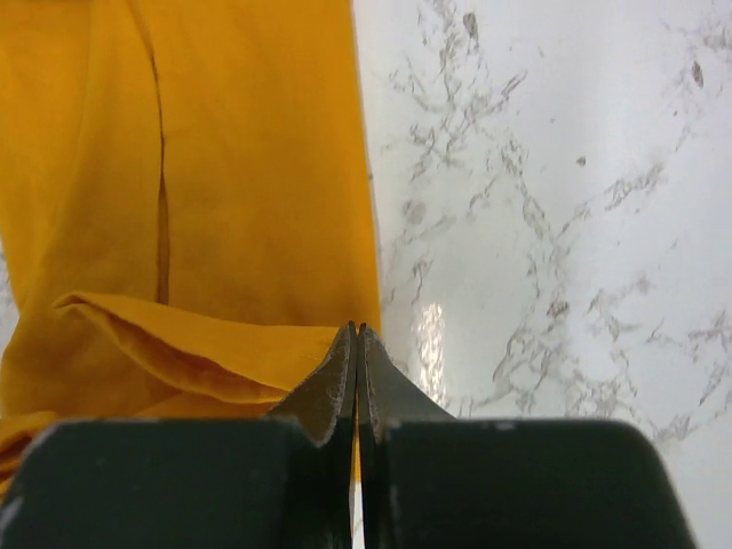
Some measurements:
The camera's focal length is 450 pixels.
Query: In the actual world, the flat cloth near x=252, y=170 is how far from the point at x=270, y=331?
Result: Looks like 8.4 cm.
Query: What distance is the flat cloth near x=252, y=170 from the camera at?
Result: Its depth is about 23.4 cm.
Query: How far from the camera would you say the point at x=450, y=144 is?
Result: Roughly 24.3 cm from the viewpoint.
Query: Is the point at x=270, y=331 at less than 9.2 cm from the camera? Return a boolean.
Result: false
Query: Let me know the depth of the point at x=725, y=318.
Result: Its depth is about 24.8 cm.
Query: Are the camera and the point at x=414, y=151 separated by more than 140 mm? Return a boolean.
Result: true
